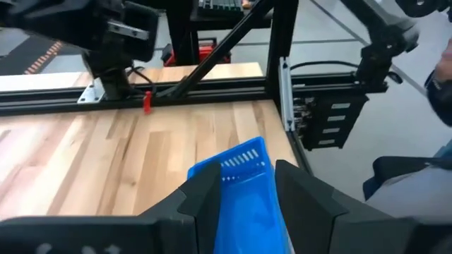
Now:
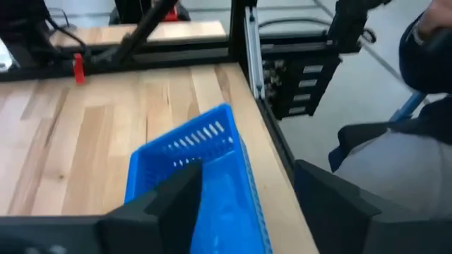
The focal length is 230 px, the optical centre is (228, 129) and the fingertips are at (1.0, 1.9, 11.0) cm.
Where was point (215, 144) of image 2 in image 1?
[251, 166]
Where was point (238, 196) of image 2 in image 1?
[265, 209]
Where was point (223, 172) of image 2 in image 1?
[256, 188]
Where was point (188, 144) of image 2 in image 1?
[230, 165]
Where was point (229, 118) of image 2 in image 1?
[262, 147]
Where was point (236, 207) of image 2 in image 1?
[265, 216]
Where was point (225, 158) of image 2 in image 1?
[258, 178]
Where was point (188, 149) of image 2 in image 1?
[231, 169]
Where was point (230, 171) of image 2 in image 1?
[261, 188]
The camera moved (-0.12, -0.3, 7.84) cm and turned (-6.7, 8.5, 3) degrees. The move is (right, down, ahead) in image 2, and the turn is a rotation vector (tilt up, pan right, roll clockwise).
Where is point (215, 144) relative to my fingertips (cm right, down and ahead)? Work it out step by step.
In image 1: (251, 166)
Lens distortion: small
With the camera's turn undone = (251, 166) rotated by (6.7, -8.5, -3) degrees = (218, 138)
Shift in y = 138 − 144 = -6 px, too small to triangulate
Estimated depth ≈ 24.3 cm
Right of the camera = (x − centre x) × depth ÷ focal length = (215 − 228) × 24.3 ÷ 230 = -1.4 cm
Down from the camera = (y − centre y) × depth ÷ focal length = (144 − 129) × 24.3 ÷ 230 = 1.6 cm
Offset = (right, down, depth) − fingertips = (-1.4, 1.6, 24.3) − (1.0, 1.9, 11.0) = (-2.4, -0.3, 13.3) cm
Between the fingers? no
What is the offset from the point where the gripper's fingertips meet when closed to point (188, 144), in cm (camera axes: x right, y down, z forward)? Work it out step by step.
In image 1: (230, 165)
Lens distortion: small
With the camera's turn undone = (230, 165) rotated by (6.7, -8.5, -3) degrees = (197, 139)
Shift in x = 197 − 188 = 9 px, too small to triangulate
Estimated depth ≈ 24.3 cm
Right of the camera = (x − centre x) × depth ÷ focal length = (188 − 228) × 24.3 ÷ 230 = -4.2 cm
Down from the camera = (y − centre y) × depth ÷ focal length = (144 − 129) × 24.3 ÷ 230 = 1.6 cm
Offset = (right, down, depth) − fingertips = (-4.2, 1.6, 24.3) − (1.0, 1.9, 11.0) = (-5.2, -0.3, 13.3) cm
Between the fingers? no
